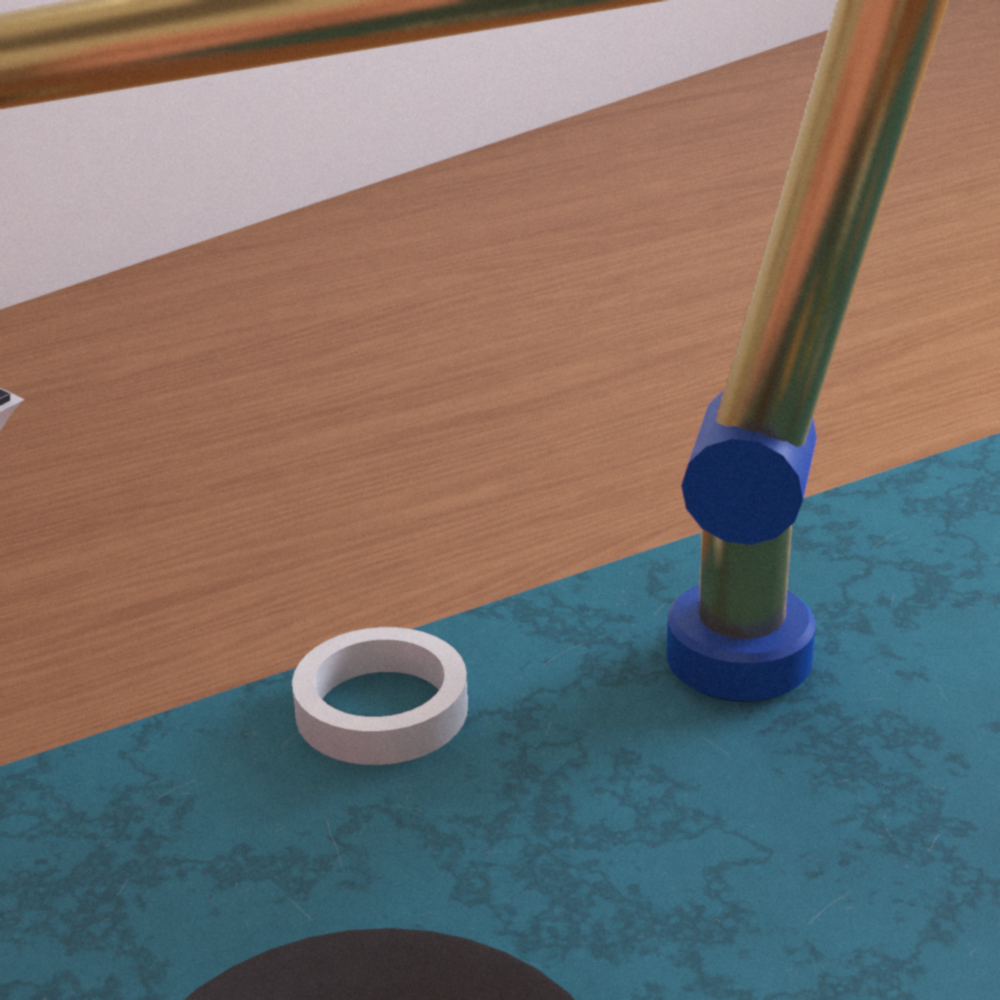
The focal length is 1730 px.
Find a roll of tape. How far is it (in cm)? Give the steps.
Location: (385, 731)
Edge pixels: (294, 703), (466, 688)
Size in pixels = √((466 - 294)² + (703 - 688)²) = 173 px
Physical size ≈ 9.9 cm
Depth = focal length · physical size / size in pixels = 1730 · 9.9 / 173 = 99.0 cm
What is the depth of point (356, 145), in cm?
346.6
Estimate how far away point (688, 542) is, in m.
1.173
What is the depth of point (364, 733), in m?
0.966
